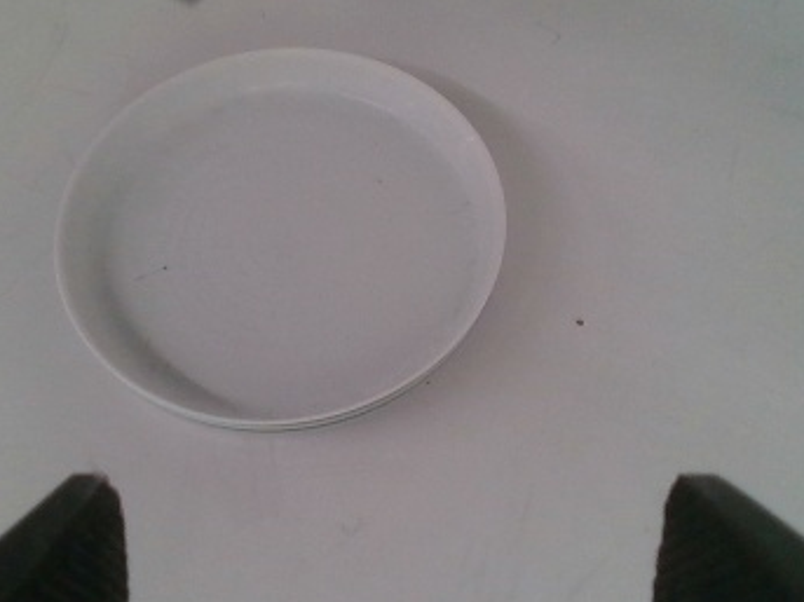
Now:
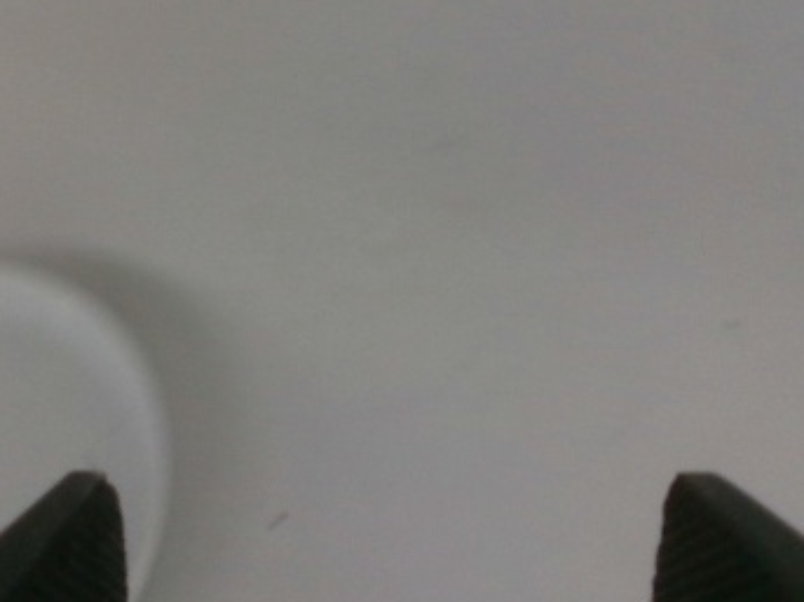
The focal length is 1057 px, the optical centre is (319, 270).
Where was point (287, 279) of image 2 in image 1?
[623, 134]
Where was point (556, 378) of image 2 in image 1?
out of view
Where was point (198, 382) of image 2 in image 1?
[526, 196]
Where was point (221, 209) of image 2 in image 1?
[574, 65]
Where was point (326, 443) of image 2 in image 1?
[634, 273]
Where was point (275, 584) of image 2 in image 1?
[566, 369]
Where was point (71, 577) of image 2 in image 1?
on the gripper
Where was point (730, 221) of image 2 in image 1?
out of view
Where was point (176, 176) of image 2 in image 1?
[538, 30]
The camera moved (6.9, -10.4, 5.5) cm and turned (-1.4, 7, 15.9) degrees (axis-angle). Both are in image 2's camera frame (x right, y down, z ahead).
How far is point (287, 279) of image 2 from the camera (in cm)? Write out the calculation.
Match in image 1: (623, 134)
Lens distortion: small
With the camera's turn undone = (623, 134) rotated by (1.4, -7, -15.9) degrees = (439, 53)
Shift in y = 53 - 279 = -226 px
Pixels from centre = 53 - 270 = -217 px
Depth = (focal length * move down - pixels from centre * move ahead) / shift = (1057 * (-10.4) - (-217) * 5.5) / (-226) = (-10992.8 - (-1193.5)) / (-226) = -9799.3 / (-226) = 43.4 cm
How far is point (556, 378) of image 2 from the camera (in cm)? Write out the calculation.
Match in image 1: out of view, so can't triangulate
Estimated depth: about 40.2 cm
